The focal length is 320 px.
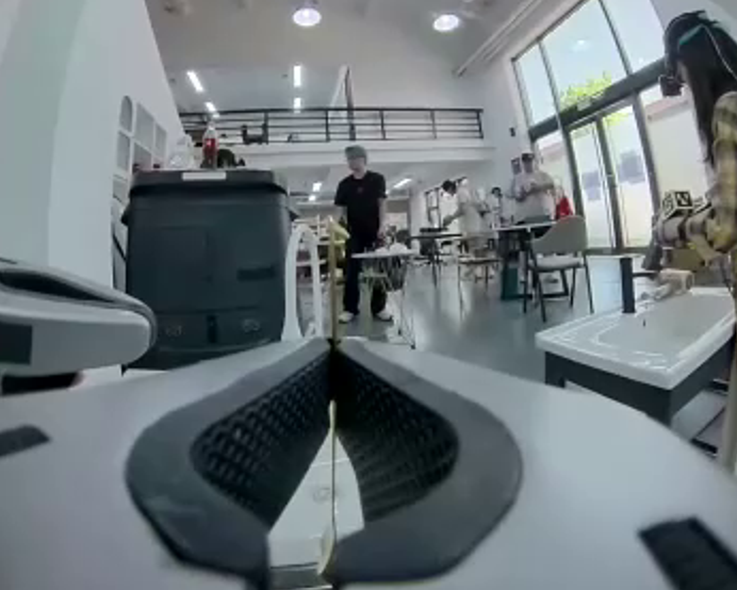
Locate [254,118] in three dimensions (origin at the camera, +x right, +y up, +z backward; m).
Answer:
(-2.206, 3.294, -5.234)

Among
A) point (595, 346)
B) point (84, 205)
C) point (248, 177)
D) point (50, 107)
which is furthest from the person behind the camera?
point (248, 177)

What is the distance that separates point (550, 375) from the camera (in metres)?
0.890

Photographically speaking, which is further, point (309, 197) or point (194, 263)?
point (309, 197)

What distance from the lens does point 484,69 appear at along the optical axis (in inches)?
214.34

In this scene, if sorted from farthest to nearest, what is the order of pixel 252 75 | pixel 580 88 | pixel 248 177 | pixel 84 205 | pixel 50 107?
pixel 252 75
pixel 580 88
pixel 248 177
pixel 84 205
pixel 50 107

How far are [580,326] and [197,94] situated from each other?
6.715 metres

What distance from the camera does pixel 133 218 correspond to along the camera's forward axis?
80.3 centimetres

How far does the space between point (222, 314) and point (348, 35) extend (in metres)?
6.250

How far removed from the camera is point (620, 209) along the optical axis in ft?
13.861

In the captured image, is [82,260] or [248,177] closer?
[82,260]

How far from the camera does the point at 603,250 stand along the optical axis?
470.8 cm

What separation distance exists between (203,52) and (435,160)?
16.225 feet

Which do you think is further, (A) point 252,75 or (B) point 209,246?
(A) point 252,75

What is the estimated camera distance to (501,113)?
551.2 centimetres

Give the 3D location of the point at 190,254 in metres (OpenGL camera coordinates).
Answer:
(-0.526, 0.096, -0.874)

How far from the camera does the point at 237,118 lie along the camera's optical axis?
5152 millimetres

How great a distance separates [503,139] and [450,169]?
1.245 m

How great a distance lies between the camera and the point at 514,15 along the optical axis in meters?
3.821

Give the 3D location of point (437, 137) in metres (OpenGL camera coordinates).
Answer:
(1.436, 3.017, -5.738)

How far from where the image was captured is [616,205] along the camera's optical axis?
13.993 feet

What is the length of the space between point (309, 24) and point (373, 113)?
6.844 feet

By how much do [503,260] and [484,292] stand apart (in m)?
0.524
